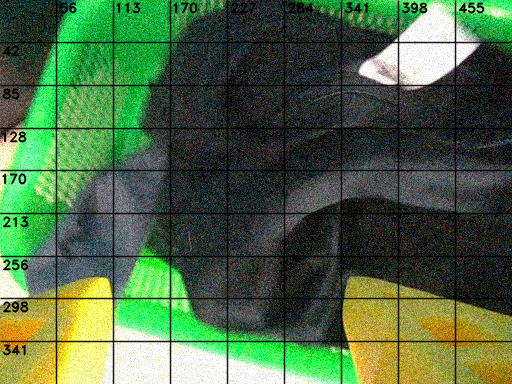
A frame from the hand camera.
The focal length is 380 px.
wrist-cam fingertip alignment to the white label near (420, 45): 12.7 centimeters right, then 3.0 centimeters up
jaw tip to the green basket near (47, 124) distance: 23.5 centimeters
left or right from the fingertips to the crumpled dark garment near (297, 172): Right
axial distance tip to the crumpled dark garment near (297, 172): 10.8 centimeters
